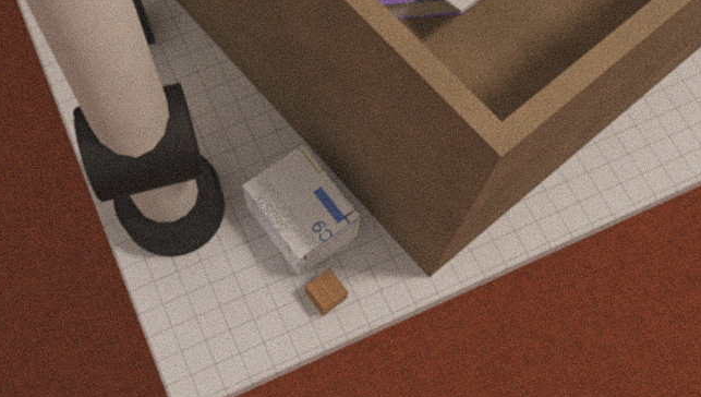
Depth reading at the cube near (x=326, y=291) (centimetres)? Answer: 53 cm
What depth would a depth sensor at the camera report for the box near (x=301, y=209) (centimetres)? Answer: 52 cm
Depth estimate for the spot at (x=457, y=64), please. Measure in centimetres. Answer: 62 cm
